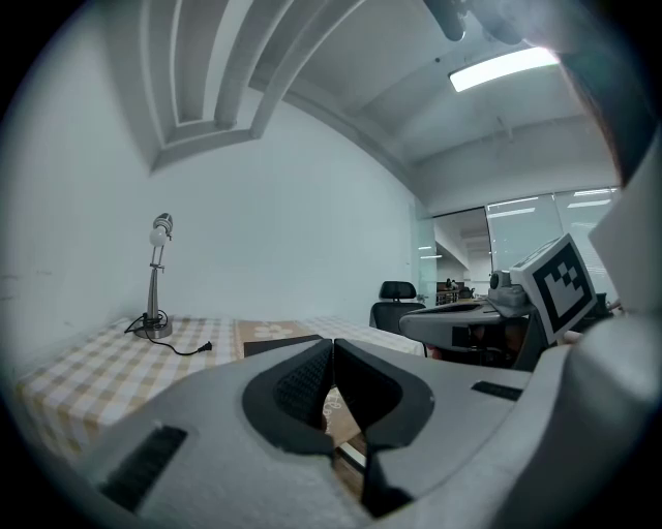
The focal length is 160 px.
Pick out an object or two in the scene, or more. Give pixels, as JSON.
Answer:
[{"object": "box", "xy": [271, 346]}]

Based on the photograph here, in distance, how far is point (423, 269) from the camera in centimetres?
201.3

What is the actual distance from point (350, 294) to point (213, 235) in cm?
98.0

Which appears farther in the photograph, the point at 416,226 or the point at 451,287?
the point at 451,287

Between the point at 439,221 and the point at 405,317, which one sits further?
the point at 439,221

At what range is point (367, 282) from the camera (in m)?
1.316

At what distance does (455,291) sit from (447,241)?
6.532ft

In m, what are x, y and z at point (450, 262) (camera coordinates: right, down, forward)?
(4.320, -0.003, 4.799)

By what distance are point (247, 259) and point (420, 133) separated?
300.4 cm

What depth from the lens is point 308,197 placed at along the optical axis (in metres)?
1.011

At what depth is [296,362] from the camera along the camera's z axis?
72 mm

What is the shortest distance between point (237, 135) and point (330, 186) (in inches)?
29.12

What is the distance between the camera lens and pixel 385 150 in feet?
6.789

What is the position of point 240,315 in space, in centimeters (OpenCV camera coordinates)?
(-46.5, 27.3, 71.8)

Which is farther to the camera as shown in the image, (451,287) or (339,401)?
(451,287)

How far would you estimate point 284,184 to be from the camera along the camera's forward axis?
35.85 inches

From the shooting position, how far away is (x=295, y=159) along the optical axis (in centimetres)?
95.9

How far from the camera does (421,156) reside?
2.302m
